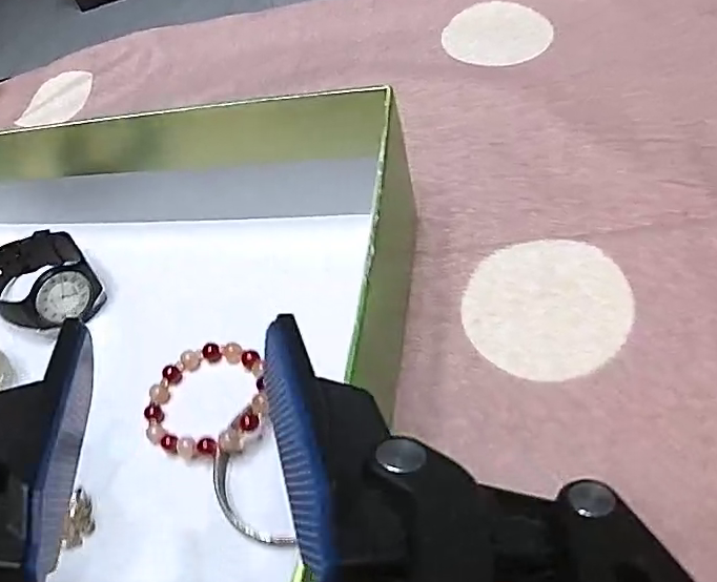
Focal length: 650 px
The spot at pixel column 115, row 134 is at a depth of 283 millimeters.
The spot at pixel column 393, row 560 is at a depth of 78 millimeters.
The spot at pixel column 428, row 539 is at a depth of 77 millimeters.
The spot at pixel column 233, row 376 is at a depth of 267 millimeters.
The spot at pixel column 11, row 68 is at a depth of 1477 millimeters.
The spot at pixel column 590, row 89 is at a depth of 331 millimeters.
